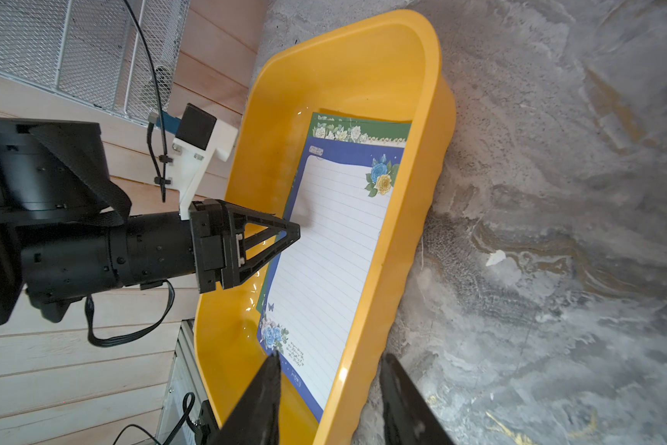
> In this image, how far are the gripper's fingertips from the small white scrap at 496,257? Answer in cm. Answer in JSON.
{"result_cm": 13.0}
